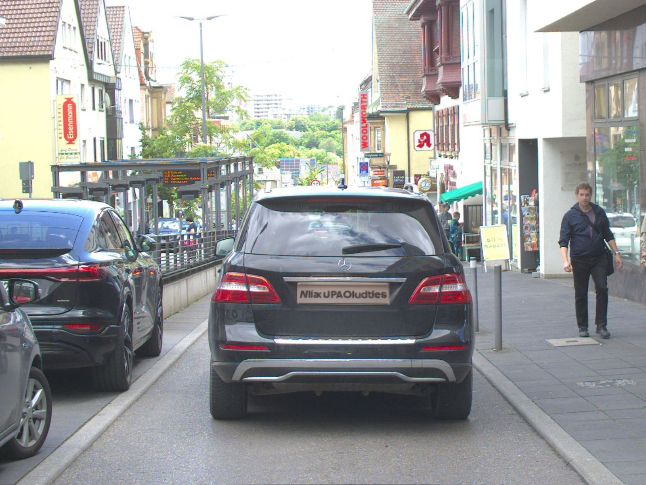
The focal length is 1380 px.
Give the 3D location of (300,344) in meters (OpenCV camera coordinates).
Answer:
(-0.15, 0.68, 9.26)

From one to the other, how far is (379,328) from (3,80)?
4240 cm

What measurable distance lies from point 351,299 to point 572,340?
6.78m

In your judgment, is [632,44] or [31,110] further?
[31,110]

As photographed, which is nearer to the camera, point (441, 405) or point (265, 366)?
point (265, 366)

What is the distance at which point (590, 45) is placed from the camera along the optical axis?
26083mm

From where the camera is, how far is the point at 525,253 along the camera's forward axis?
110 ft

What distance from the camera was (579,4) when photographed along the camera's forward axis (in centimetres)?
2023

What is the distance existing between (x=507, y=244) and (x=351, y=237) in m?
24.8

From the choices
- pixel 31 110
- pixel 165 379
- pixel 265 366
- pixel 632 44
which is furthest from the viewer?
pixel 31 110

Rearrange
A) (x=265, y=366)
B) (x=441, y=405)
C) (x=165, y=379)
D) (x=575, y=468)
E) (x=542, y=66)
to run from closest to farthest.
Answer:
(x=575, y=468) < (x=265, y=366) < (x=441, y=405) < (x=165, y=379) < (x=542, y=66)

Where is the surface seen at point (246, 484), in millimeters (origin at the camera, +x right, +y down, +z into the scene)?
(-435, 1354, 7824)

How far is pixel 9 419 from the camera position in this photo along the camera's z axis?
290 inches

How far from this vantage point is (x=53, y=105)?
200 feet

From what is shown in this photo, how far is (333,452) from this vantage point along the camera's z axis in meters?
8.86

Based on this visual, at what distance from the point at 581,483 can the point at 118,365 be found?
15.4 ft

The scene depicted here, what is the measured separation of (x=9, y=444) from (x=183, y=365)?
6.17 metres

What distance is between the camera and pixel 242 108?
157 feet

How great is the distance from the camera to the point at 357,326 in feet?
30.2

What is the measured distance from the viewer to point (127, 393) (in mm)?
11510

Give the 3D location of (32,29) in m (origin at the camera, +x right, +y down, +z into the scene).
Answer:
(-12.99, -9.44, 61.97)

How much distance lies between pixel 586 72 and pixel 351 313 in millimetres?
17888
